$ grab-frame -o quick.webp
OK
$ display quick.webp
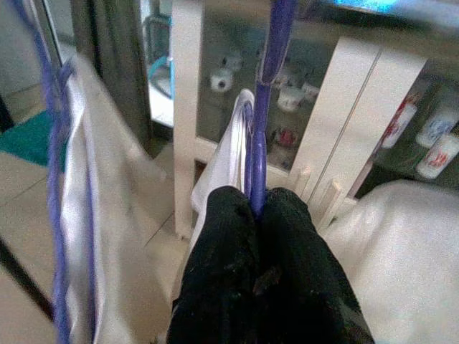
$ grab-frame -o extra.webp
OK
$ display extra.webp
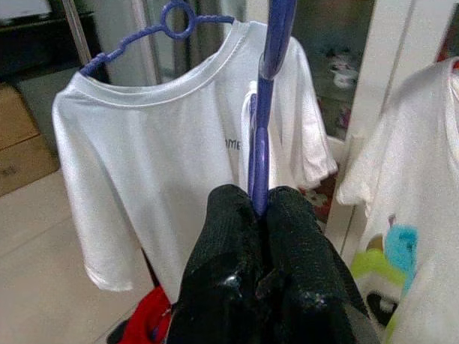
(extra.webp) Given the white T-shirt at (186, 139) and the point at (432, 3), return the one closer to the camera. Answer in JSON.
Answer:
{"answer": "white T-shirt at (186, 139)"}
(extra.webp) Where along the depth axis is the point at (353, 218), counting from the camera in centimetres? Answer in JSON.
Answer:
{"answer_cm": 81.5}
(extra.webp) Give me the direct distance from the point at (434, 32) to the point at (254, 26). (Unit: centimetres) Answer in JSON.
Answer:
{"answer_cm": 37.5}
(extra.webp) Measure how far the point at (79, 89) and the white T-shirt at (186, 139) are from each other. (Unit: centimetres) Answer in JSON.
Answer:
{"answer_cm": 14.6}
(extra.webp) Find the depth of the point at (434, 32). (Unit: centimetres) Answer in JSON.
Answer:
{"answer_cm": 52.9}
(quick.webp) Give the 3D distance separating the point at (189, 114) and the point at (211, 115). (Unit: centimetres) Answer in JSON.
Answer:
{"answer_cm": 5.3}
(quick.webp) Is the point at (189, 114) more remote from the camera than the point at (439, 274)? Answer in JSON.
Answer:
{"answer": true}
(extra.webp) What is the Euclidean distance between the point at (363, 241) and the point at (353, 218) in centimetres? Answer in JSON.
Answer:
{"answer_cm": 30.7}
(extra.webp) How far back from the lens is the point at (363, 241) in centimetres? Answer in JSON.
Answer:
{"answer_cm": 52.6}
